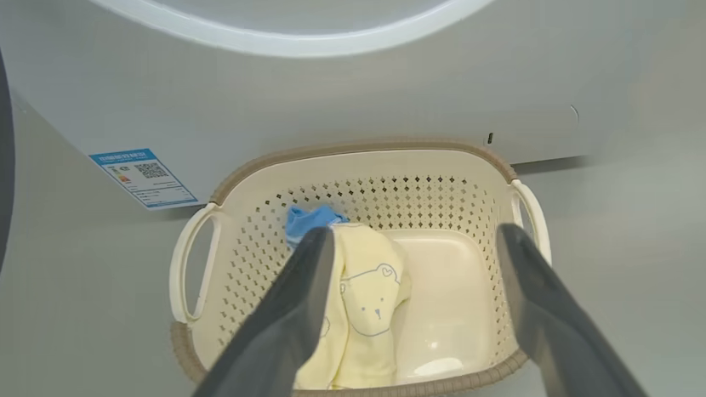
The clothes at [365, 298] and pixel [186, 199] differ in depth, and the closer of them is the clothes at [365, 298].
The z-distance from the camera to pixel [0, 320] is 47.6 cm.
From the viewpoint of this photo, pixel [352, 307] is 32.3 cm away.
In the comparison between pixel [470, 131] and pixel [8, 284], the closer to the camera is pixel [470, 131].
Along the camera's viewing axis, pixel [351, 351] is 30.9 cm out.
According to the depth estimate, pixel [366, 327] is 31.5 cm from the camera.
